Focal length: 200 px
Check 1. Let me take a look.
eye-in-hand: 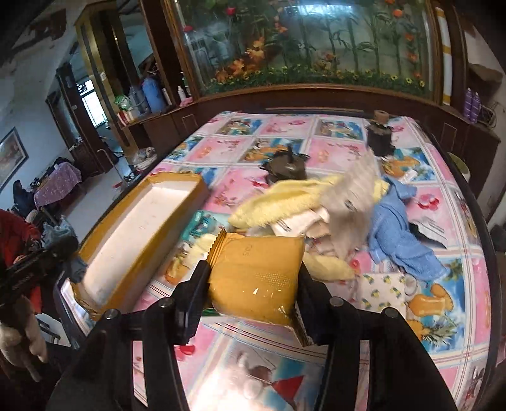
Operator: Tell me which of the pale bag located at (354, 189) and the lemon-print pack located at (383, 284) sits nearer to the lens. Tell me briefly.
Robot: The pale bag is the nearer one.
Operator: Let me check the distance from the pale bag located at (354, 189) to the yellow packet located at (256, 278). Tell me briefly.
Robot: Straight line: 0.094 metres.
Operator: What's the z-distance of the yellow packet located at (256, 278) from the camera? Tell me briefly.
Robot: Roughly 0.092 metres from the viewpoint.
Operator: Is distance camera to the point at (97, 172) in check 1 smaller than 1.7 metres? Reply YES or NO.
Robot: NO.
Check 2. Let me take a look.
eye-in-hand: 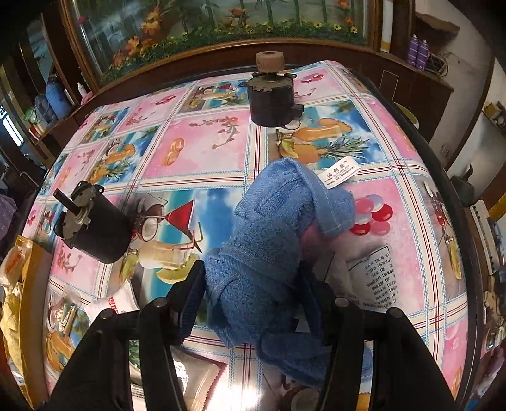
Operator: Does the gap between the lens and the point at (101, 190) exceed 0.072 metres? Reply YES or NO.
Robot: YES.
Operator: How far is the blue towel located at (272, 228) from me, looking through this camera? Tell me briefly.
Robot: 0.107 metres or so.
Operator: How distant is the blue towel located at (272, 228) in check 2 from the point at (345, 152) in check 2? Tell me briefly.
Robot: 0.136 metres
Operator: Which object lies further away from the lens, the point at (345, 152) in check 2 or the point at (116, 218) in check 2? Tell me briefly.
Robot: The farther one is the point at (345, 152) in check 2.
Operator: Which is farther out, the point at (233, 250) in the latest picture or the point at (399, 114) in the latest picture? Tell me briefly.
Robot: The point at (399, 114) in the latest picture, by depth.
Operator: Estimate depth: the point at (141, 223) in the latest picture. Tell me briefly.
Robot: Around 0.173 metres.
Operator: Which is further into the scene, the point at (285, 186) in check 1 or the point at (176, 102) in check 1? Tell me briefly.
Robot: It would be the point at (176, 102) in check 1.
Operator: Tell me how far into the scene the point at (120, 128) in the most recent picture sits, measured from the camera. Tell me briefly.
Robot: Roughly 0.304 metres.
